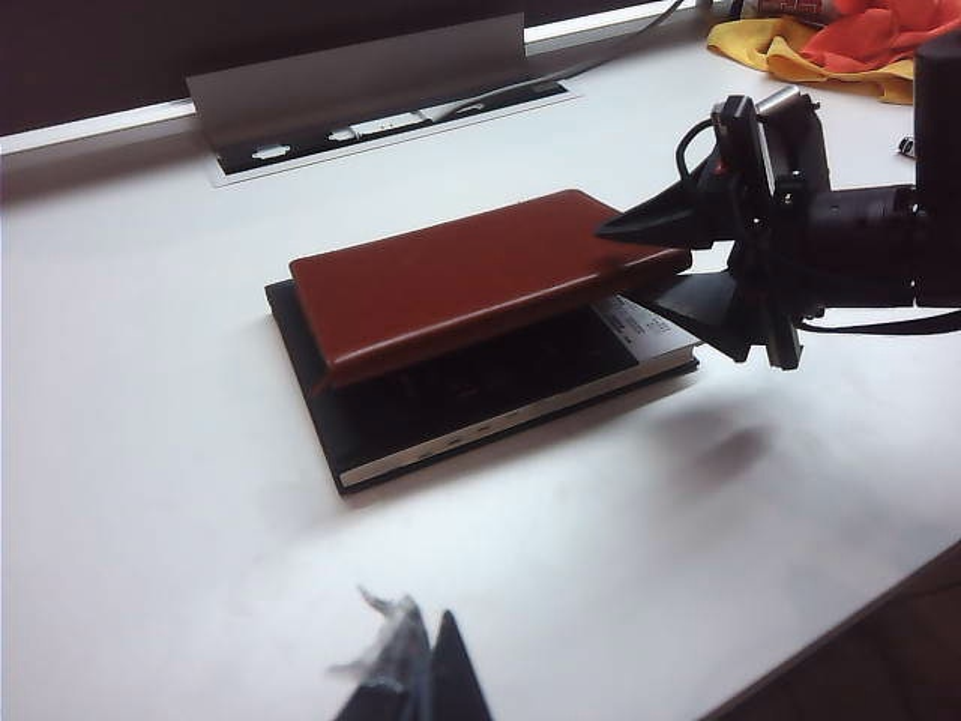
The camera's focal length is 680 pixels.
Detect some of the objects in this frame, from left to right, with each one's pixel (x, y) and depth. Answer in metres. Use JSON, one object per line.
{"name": "black hardcover book", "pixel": [389, 425], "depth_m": 0.384}
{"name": "yellow cloth", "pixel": [774, 45], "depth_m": 0.783}

